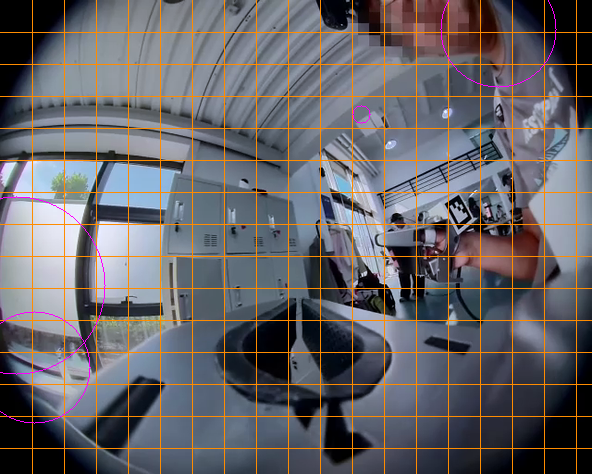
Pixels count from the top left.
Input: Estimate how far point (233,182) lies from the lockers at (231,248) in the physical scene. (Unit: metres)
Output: 0.93 m
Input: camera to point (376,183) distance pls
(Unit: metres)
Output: 6.23 m
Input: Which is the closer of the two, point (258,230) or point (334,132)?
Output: point (258,230)
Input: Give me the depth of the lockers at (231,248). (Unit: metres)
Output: 0.73 m
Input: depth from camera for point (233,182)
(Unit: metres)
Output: 1.35 m
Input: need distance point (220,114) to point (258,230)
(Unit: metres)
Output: 1.40 m
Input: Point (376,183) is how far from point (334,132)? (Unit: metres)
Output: 6.17 m
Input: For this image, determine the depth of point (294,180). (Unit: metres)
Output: 2.05 m
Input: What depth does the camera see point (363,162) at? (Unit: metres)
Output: 5.37 m
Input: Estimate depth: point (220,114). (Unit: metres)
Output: 1.10 m
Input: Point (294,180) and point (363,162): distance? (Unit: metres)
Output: 5.02 m
